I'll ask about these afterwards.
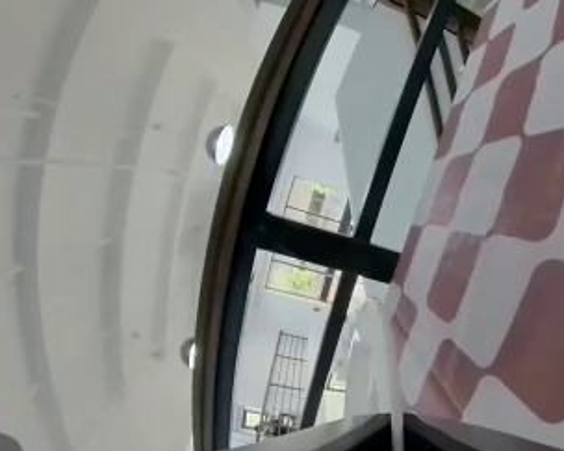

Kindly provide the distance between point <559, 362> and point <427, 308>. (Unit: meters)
0.164m
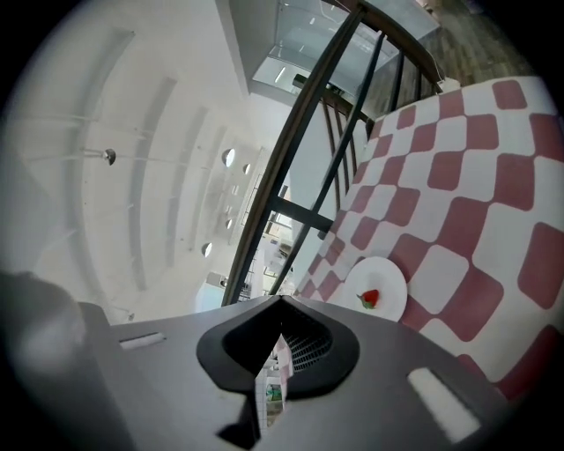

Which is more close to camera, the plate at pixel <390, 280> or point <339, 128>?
The plate at pixel <390, 280>
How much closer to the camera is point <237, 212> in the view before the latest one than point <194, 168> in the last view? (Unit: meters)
3.037m
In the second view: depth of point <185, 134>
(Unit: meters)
2.556m
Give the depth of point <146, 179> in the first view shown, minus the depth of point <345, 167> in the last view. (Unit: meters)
2.412m
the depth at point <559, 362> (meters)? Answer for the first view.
0.080m
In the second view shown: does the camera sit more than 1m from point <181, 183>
Yep
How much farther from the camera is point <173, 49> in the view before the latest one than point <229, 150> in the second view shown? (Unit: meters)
0.693m
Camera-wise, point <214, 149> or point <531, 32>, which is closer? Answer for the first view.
Point <531, 32>
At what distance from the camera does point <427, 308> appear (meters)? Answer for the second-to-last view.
0.243m
